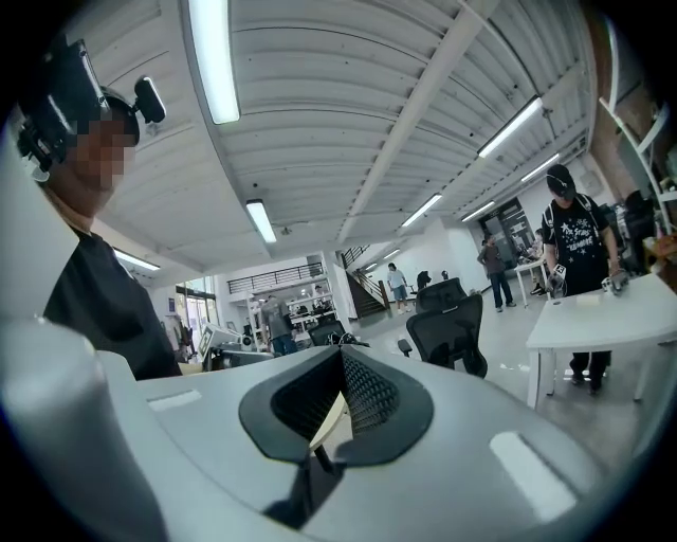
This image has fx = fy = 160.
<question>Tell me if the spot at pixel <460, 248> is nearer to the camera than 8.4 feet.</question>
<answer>No.</answer>
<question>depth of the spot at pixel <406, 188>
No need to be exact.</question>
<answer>9 feet.</answer>
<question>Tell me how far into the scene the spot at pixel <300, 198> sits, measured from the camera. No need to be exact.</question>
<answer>8 feet.</answer>
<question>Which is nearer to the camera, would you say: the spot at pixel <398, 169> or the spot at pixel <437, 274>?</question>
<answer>The spot at pixel <398, 169>.</answer>
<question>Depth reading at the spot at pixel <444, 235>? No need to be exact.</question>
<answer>14 feet.</answer>
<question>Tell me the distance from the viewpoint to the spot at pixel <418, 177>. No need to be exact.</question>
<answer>8 feet.</answer>
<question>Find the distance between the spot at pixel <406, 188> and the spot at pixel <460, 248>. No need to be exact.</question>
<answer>10 feet.</answer>
